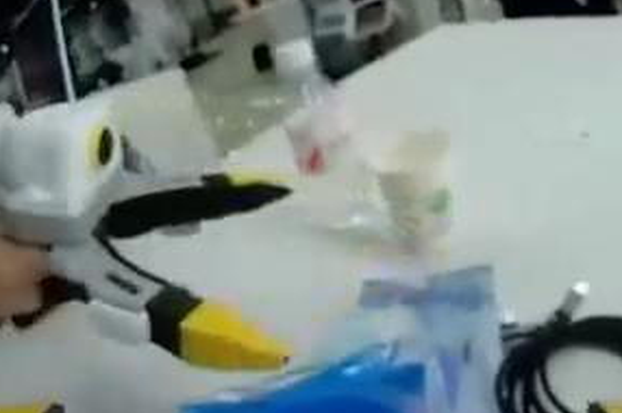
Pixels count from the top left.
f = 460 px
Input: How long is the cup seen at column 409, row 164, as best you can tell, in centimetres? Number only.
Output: 9.5
